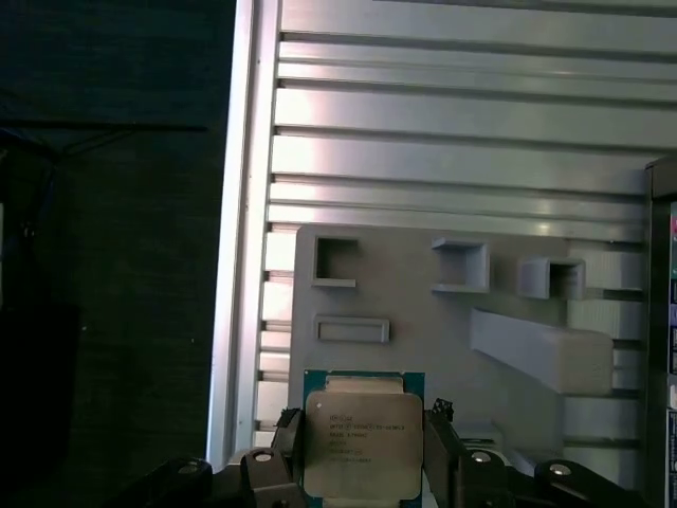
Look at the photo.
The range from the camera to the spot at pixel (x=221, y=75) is 47.0 in.
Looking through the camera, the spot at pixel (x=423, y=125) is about 13.5 in away.
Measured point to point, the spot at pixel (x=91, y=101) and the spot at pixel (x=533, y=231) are 51.3 in apart.
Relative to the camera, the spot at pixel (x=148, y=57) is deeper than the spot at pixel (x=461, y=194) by 34.0 in.
